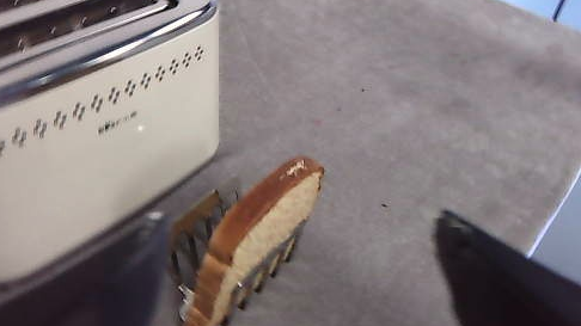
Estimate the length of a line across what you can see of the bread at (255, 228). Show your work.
Real span: about 13.6 cm
Endpoints: (186, 312), (312, 160)
Apparent span = sqrt((312 - 186)^2 + (312 - 160)^2) = 197 px
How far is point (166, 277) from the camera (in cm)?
44.3
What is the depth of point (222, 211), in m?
0.499
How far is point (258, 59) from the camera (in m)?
0.692
